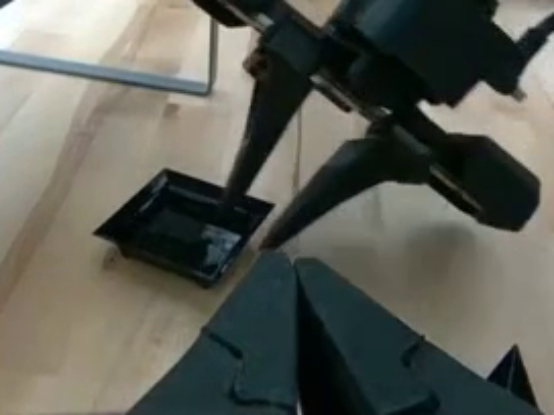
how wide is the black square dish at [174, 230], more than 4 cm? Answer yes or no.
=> Yes.
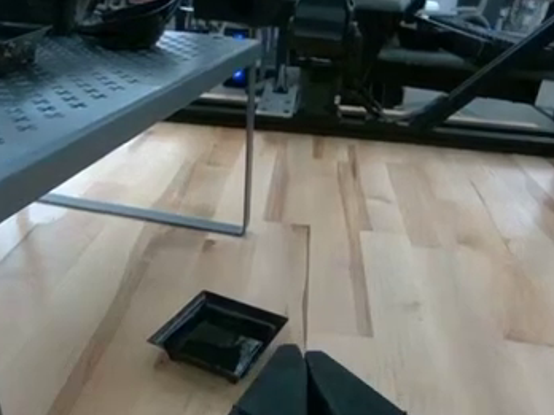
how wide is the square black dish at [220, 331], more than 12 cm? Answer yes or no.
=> No.
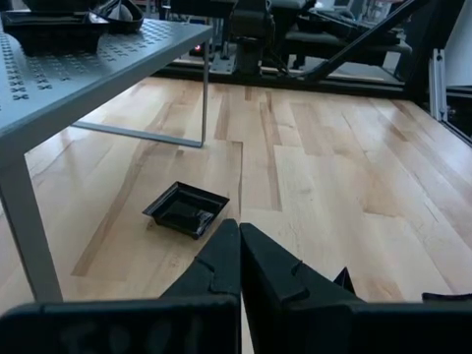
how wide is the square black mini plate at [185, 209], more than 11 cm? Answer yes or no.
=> No.
